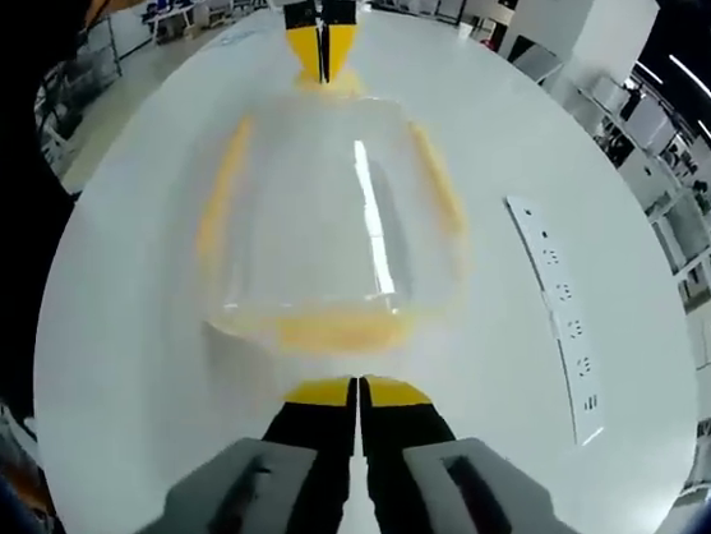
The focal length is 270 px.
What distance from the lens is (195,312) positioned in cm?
18.1

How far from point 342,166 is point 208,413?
10.16 inches

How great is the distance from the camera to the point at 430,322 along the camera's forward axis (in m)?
0.201

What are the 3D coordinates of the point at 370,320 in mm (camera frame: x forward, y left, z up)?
(197, -11, -39)

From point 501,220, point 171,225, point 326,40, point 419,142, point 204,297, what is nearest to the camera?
point 326,40

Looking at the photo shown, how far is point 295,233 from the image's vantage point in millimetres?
225

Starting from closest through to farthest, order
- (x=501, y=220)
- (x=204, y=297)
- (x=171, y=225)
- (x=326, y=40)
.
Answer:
(x=326, y=40), (x=204, y=297), (x=171, y=225), (x=501, y=220)

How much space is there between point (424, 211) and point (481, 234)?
0.064 m

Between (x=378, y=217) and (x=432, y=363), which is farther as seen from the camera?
(x=378, y=217)

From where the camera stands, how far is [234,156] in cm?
26.5

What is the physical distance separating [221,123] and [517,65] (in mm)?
1695

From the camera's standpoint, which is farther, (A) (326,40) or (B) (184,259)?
(B) (184,259)

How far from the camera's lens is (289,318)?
0.190 meters

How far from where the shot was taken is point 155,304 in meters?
0.177

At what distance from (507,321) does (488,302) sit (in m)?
0.026

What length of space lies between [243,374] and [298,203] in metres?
0.155

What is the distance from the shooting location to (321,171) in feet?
0.864

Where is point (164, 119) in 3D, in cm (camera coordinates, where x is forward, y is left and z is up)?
(30.0, 30.7, 23.3)

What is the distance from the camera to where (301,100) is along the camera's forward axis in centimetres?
33.6

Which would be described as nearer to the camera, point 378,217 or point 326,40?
point 326,40

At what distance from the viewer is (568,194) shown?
0.322 metres

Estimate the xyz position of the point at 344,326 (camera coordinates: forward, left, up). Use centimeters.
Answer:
(19.2, 0.8, -4.3)

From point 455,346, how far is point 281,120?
0.327 meters
